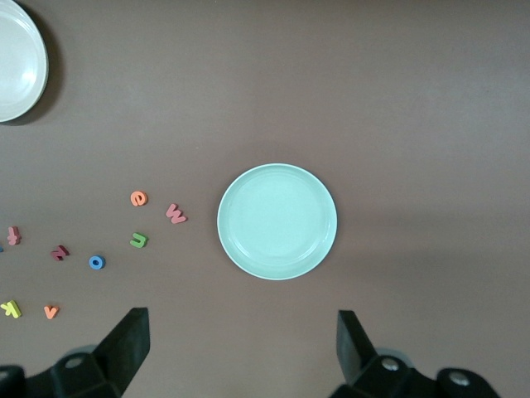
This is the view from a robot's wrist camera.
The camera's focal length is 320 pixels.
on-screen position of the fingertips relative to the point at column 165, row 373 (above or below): above
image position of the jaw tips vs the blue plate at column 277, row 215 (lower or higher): lower
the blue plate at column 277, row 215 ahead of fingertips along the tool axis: 39 cm
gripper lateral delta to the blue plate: 3 cm to the right
